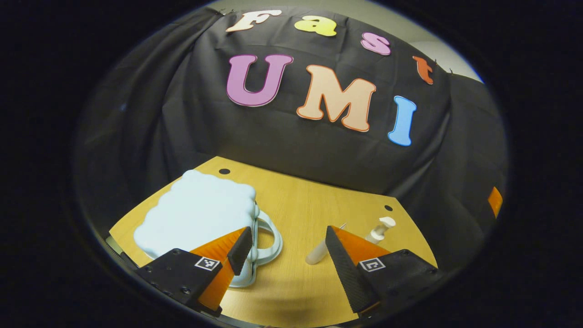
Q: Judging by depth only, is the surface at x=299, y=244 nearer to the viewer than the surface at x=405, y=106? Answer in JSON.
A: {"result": true}
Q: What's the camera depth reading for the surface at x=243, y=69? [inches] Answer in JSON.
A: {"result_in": 19.5}
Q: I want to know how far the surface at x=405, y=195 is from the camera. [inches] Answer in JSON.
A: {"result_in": 27.6}
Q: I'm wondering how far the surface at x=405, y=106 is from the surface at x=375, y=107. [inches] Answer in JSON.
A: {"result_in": 7.7}
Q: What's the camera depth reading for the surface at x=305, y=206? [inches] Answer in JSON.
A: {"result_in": 21.3}
